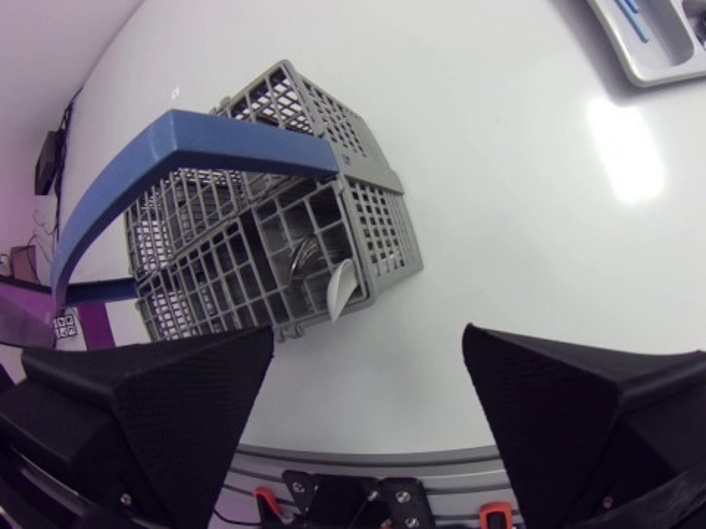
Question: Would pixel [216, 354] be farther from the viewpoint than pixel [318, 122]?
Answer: no

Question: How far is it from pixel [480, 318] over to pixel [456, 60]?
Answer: 21.5 centimetres

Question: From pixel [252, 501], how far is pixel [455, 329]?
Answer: 36.1 centimetres

